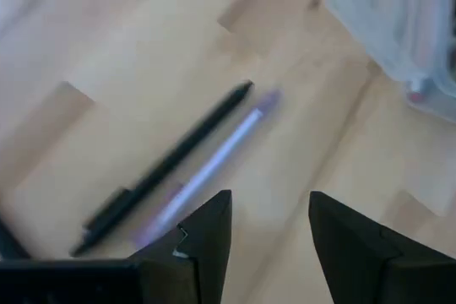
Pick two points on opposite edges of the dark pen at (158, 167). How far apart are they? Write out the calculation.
Physical span ≈ 15.1 cm
Opposite edges: (71, 255), (243, 83)
Span in pixels = √((243 − 71)² + (255 − 83)²) = 243 px
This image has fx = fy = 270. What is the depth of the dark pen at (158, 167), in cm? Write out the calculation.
Depth = focal length × physical span / span in pixels = 270 × 15.1 / 243 = 16.8 cm
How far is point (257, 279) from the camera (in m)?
0.173
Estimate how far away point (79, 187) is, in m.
0.163
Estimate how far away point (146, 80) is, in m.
0.183
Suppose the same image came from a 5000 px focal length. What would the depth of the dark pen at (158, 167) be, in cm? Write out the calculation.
Depth = focal length × physical span / span in pixels = 5000 × 15.1 / 243 = 310.7 cm
